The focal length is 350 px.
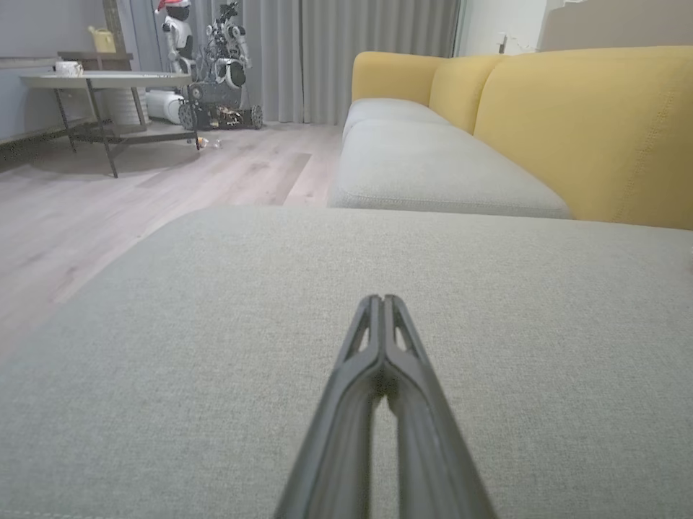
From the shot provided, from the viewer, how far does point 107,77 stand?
174.4cm

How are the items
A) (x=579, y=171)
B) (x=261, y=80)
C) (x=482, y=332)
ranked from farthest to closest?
(x=261, y=80) → (x=579, y=171) → (x=482, y=332)

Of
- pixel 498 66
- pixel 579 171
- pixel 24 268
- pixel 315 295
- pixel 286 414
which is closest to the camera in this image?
pixel 286 414

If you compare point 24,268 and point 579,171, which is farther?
point 24,268

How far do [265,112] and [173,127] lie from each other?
96.7 cm

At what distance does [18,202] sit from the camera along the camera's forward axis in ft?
5.090

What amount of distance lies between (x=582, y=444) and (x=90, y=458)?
329 millimetres

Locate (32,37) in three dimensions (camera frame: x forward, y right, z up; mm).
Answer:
(2336, -1985, 1412)

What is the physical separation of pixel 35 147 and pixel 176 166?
3.401 ft

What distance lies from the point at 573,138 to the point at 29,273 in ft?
5.119

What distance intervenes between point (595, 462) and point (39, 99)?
277.9 centimetres

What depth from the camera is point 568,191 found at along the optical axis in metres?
0.855

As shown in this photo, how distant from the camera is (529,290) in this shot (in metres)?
0.357

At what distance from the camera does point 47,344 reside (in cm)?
31.2

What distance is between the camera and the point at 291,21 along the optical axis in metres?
3.348

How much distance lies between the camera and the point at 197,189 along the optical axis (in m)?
1.764

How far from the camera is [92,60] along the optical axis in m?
2.422

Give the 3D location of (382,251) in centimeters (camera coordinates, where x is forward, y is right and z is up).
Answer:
(42.8, 4.3, 1.0)

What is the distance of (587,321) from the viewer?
317 mm

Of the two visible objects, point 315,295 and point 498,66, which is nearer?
point 315,295

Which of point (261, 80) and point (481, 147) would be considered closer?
point (481, 147)

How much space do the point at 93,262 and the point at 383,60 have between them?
2.423 m

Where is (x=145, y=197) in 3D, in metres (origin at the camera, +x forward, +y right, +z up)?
(1.645, -0.888, 0.272)
